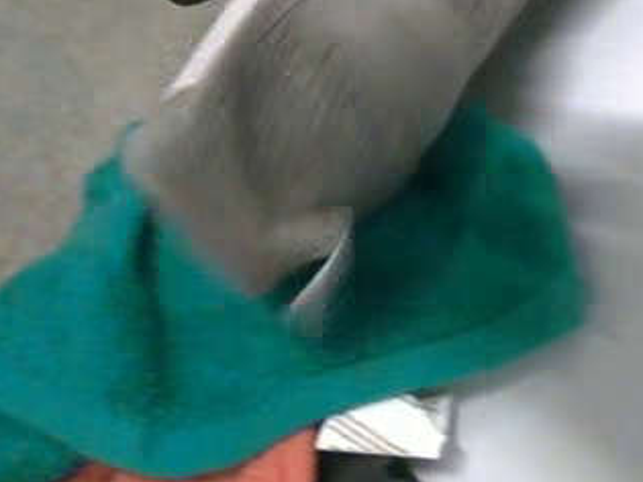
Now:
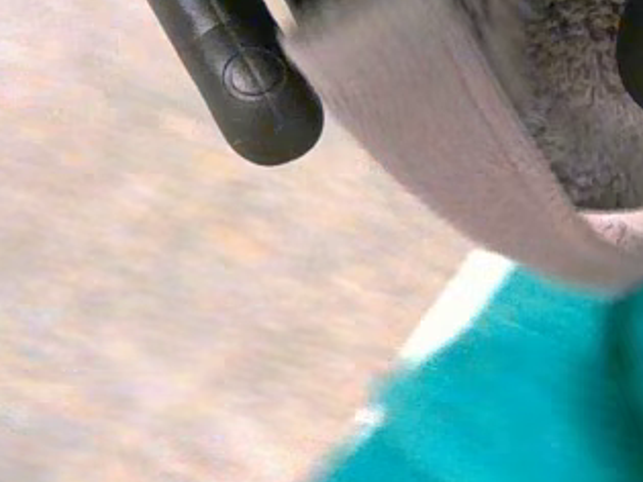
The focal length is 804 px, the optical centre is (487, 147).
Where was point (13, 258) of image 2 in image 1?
out of view
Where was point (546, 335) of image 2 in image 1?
[83, 259]
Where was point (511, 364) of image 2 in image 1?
[52, 289]
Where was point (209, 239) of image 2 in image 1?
out of view
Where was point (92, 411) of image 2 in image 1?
out of view
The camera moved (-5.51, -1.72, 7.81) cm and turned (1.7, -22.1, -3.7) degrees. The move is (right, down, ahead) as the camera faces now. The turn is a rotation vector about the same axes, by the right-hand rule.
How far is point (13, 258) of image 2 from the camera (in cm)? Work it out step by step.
Same point in image 1: out of view, so can't triangulate
Depth ≈ 52.8 cm
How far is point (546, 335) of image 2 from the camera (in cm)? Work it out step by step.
Same point in image 1: (83, 259)
Lens distortion: small
Without the rotation = (83, 259) rotated by (-1.7, 22.1, 3.7) degrees = (415, 256)
Disparity in x = 415 - 546 = -131 px
Pixels from centre = 415 - 487 = -72 px
Depth = (focal length × move right - pixels from centre × move ahead) / disparity = (804 × (-5.51) - (-72) × 7.81) / (-131) = (-4430.04 - (-562.32)) / (-131) = -3867.72 / (-131) = 29.5 cm
